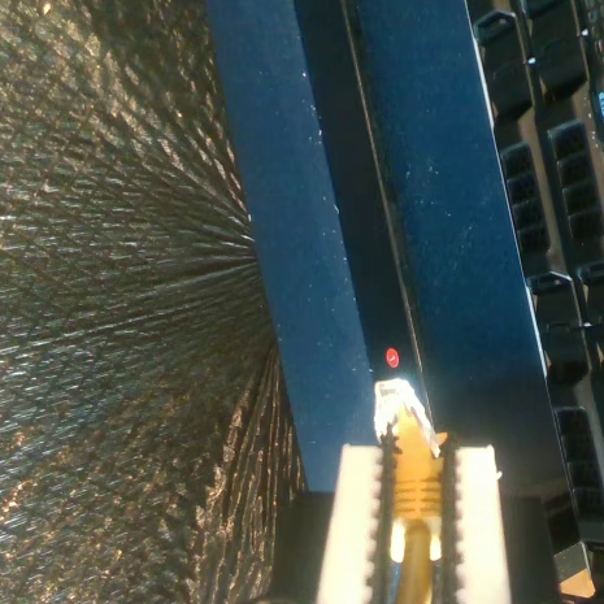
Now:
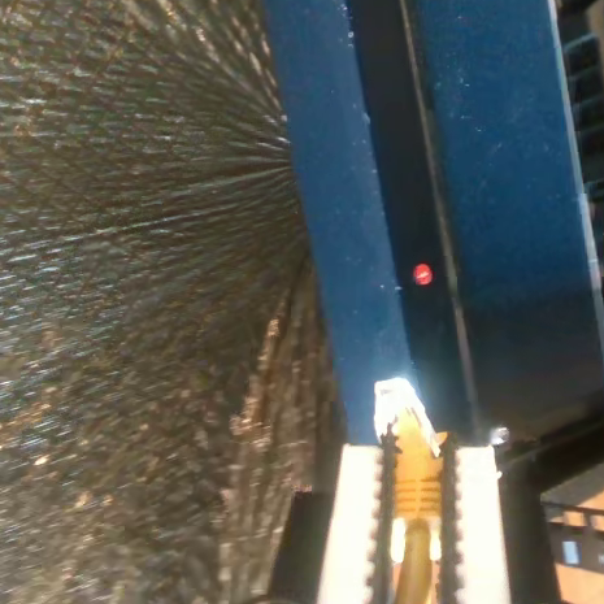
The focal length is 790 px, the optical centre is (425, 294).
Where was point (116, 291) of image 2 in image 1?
[81, 391]
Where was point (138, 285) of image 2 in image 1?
[103, 384]
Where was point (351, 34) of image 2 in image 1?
[320, 132]
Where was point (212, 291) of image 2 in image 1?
[175, 387]
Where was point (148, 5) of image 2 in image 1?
[115, 123]
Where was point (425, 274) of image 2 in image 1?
[394, 358]
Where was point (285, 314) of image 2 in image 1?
[248, 405]
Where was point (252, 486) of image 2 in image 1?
[215, 576]
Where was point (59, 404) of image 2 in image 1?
[26, 501]
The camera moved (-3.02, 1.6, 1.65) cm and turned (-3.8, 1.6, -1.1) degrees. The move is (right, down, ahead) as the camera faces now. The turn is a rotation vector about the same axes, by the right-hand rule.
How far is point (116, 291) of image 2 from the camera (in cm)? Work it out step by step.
In image 1: (81, 391)
Lens distortion: small
Corrected for the turn = (81, 391) rotated by (3.8, -1.6, 1.1) degrees = (55, 332)
Disparity in x = 55 - 116 = -61 px
Pixels from centre = 55 - 425 = -370 px
Depth = (focal length * move right - pixels from centre * move ahead) / disparity = (790 * (-3.02) - (-370) * 1.65) / (-61) = (-2385.8 - (-610.5)) / (-61) = -1775.3 / (-61) = 29.1 cm
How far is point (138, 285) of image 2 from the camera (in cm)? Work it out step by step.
In image 1: (103, 384)
Lens distortion: small
Corrected for the turn = (103, 384) rotated by (3.8, -1.6, 1.1) degrees = (78, 326)
Disparity in x = 78 - 138 = -60 px
Pixels from centre = 78 - 425 = -347 px
Depth = (focal length * move right - pixels from centre * move ahead) / disparity = (790 * (-3.02) - (-347) * 1.65) / (-60) = (-2385.8 - (-572.55)) / (-60) = -1813.25 / (-60) = 30.2 cm
